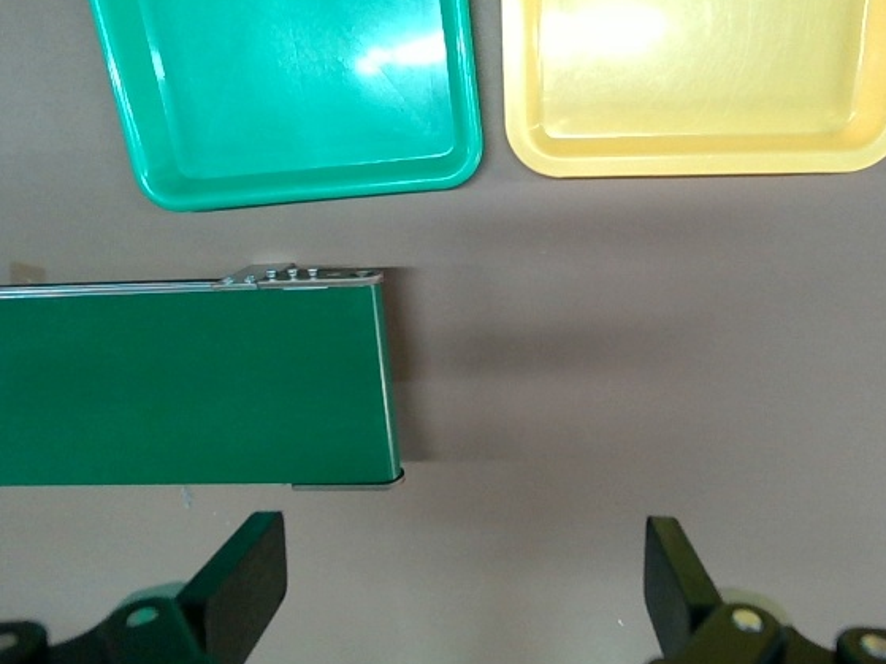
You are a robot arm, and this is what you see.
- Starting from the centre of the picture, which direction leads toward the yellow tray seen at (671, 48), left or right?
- right
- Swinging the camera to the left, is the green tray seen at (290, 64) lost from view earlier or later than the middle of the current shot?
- later
